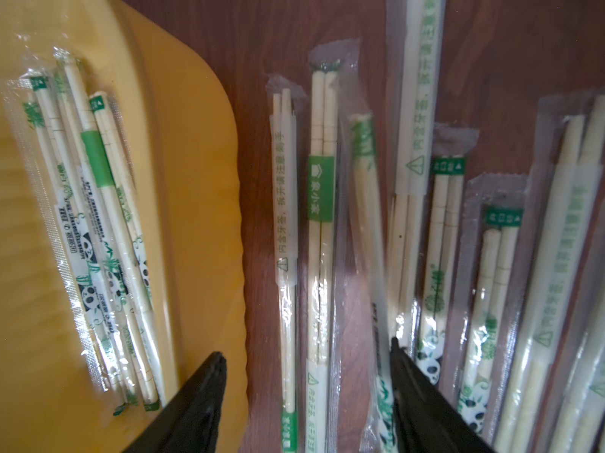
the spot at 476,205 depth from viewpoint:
9.6 centimetres
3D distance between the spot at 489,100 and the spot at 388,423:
14.0 centimetres
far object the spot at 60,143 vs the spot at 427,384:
the spot at 60,143
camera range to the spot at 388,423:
12.5 centimetres
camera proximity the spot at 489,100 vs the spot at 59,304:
the spot at 489,100
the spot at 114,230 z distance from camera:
14.4 centimetres
